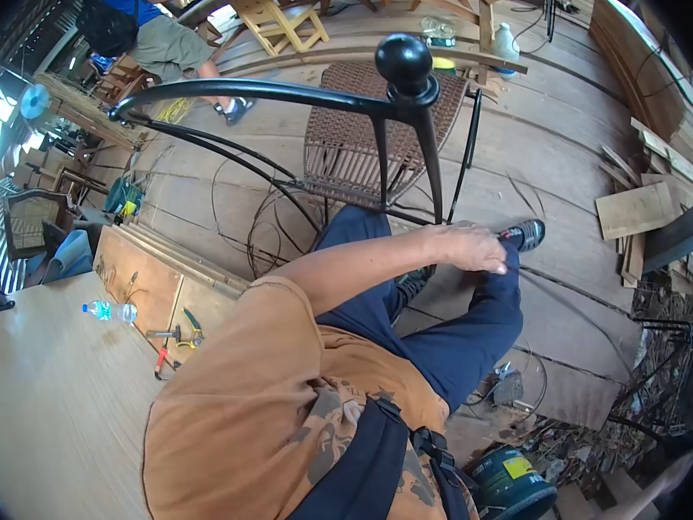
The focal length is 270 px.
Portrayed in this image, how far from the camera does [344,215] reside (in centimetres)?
52.4

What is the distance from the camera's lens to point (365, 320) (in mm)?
463

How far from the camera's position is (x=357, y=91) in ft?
1.83

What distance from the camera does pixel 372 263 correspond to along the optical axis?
316 mm

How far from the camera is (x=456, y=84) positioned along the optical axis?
0.48 metres

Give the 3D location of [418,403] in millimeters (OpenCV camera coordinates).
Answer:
(100, 192, 312)

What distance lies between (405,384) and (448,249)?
0.19 metres

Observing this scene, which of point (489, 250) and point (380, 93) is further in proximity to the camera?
point (380, 93)

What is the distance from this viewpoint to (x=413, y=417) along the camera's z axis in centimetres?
28.7

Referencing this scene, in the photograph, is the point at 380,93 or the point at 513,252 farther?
the point at 513,252

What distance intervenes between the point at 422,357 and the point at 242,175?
1188 millimetres

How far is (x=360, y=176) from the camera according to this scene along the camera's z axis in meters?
0.53

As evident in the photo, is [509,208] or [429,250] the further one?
[509,208]

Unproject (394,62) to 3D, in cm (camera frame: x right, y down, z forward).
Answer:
(2.1, -8.2, 8.7)

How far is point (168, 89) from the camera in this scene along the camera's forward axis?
0.13m

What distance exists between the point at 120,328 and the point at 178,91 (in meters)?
1.15

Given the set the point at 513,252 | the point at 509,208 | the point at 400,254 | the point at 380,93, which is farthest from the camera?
the point at 509,208

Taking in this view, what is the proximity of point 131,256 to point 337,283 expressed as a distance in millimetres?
1188

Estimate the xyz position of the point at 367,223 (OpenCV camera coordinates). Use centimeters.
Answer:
(4.1, -7.2, 51.6)

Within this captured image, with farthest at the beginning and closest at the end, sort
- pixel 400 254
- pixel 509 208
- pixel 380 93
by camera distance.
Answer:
pixel 509 208 → pixel 380 93 → pixel 400 254

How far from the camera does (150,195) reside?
1568mm

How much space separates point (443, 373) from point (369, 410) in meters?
0.28

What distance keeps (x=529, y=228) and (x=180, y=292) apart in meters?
1.23
